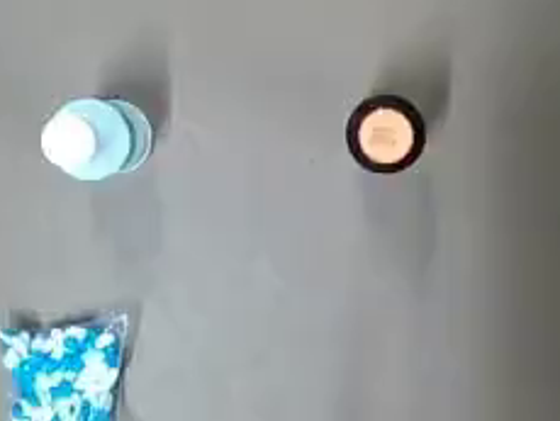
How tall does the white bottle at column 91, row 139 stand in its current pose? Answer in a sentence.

The white bottle at column 91, row 139 stands 10.2 cm high.

